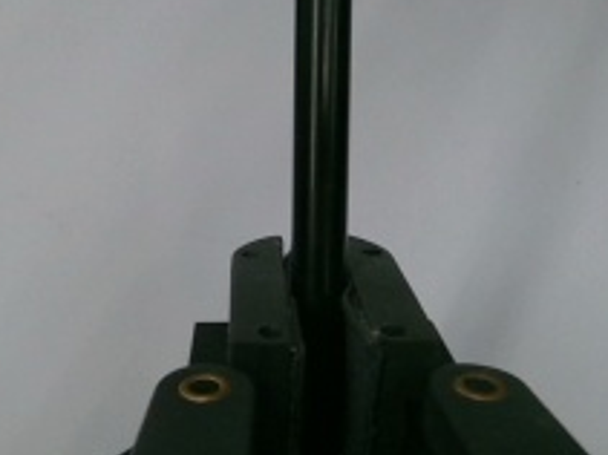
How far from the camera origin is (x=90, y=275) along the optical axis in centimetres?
20.4

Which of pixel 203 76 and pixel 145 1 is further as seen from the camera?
pixel 145 1

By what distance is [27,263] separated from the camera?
0.212 meters

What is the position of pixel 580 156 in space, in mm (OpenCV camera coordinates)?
(82, -21, 197)

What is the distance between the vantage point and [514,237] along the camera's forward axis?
0.611 feet

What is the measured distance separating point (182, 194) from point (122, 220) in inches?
0.91

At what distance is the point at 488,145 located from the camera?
205 mm

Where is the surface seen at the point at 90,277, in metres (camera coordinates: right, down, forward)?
(-0.072, 0.017, 0.204)

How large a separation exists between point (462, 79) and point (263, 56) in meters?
0.075

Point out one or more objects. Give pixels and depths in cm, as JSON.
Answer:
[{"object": "brush", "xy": [321, 125], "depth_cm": 7.1}]

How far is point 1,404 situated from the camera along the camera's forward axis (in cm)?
18.4

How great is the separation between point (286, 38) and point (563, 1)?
99 millimetres

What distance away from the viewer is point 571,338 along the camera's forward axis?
0.551 feet

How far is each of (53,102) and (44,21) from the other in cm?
5.7

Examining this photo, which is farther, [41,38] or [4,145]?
[41,38]

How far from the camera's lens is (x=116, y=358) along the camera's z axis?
186mm

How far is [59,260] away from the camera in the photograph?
0.689 feet
